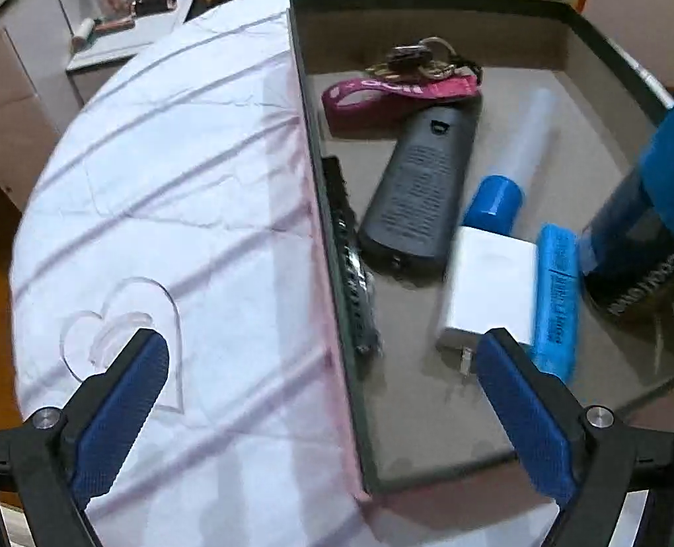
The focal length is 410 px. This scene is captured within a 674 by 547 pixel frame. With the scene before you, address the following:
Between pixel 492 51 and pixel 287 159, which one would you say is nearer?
pixel 287 159

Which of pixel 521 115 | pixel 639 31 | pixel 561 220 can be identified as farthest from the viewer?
pixel 639 31

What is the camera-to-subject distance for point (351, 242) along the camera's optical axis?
0.177 metres

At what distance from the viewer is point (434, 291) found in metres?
0.188

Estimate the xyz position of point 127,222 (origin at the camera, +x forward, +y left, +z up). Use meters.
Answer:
(0.199, 0.113, 0.025)

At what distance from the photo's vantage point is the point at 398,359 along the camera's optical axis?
174mm

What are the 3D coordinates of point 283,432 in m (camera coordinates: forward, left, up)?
(0.158, 0.021, -0.066)

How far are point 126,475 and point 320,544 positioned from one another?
0.277 ft

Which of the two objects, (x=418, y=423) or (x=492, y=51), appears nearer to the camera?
(x=418, y=423)

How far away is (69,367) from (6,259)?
47.85 inches

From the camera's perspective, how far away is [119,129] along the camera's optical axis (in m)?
0.234

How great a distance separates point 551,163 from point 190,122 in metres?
0.236

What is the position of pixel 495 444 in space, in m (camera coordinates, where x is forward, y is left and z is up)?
(0.156, -0.068, -0.075)

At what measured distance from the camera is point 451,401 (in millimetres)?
165

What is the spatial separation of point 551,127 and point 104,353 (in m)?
0.306

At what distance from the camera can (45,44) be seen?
623mm

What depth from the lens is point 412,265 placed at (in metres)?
0.188

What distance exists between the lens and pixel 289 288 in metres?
0.188

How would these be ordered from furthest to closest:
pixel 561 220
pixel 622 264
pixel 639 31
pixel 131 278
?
pixel 639 31 > pixel 561 220 > pixel 131 278 > pixel 622 264

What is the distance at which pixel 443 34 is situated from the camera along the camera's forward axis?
0.264m

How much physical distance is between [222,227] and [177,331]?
5.9 cm

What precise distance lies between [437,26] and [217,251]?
23.0 centimetres
